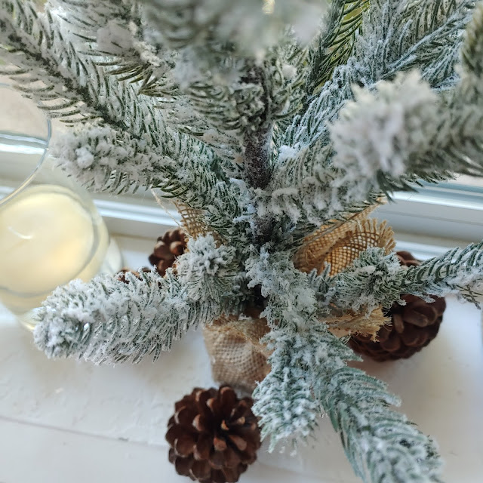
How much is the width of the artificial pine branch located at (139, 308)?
That'd be about 37 millimetres.
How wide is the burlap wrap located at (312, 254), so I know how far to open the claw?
It measures about 111 millimetres.
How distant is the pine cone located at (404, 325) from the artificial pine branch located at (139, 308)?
Close to 194 millimetres.
